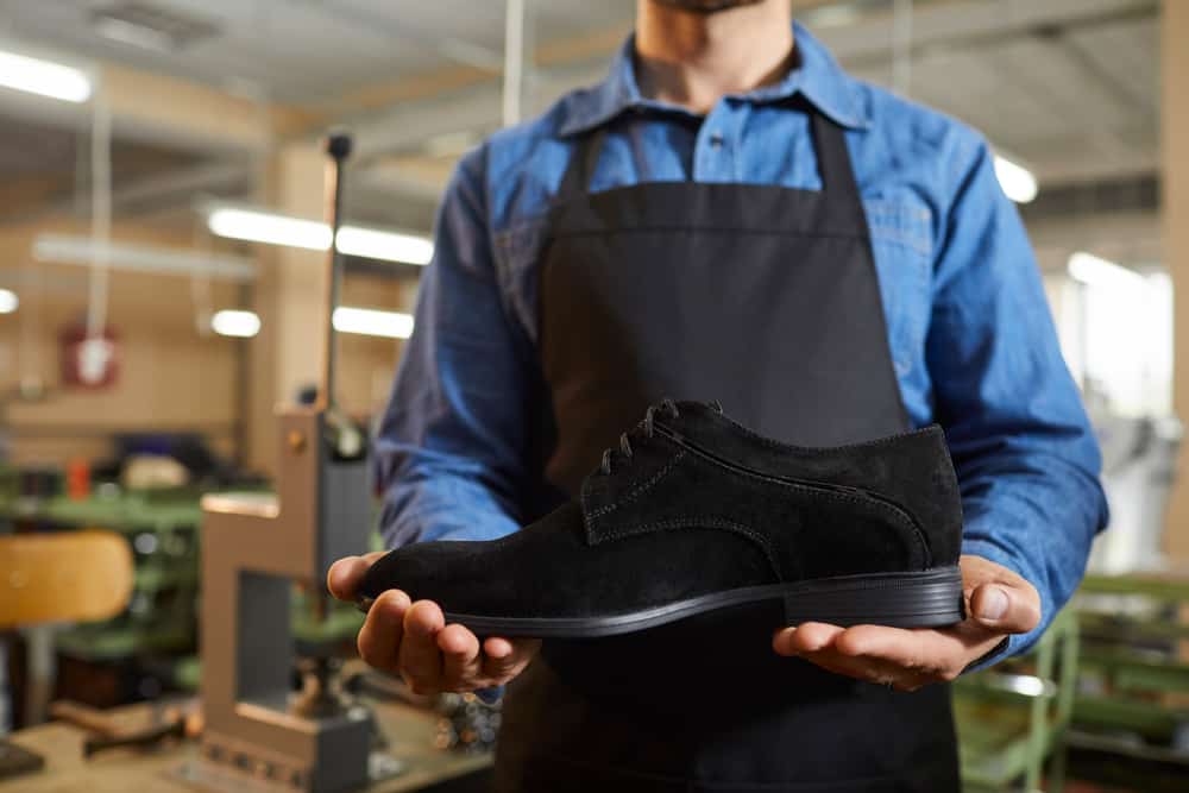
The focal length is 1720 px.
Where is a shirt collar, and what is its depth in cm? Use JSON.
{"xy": [798, 80], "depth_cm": 115.0}
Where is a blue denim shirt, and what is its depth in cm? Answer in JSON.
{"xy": [917, 264], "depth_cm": 111.9}
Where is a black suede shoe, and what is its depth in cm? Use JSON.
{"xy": [712, 539], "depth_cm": 98.9}
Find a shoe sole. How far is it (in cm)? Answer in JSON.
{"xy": [798, 604], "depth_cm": 97.9}
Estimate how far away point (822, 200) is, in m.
1.117
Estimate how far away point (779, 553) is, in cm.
98.7
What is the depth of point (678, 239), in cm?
110.3
